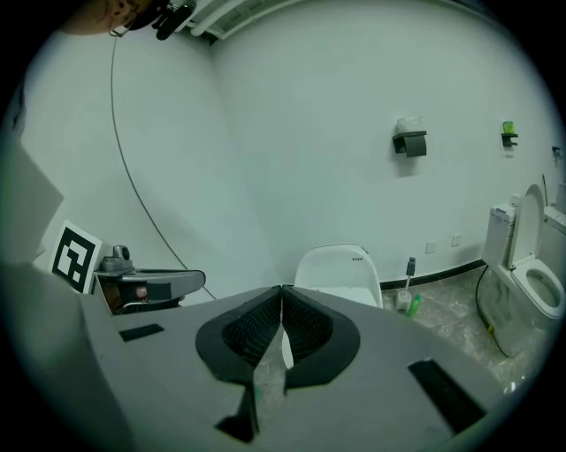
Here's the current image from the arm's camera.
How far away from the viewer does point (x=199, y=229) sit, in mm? 589 mm
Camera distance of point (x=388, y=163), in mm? 629 mm
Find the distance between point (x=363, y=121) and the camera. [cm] 59 cm
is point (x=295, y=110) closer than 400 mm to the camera no
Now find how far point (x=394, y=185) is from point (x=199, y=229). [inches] 44 in
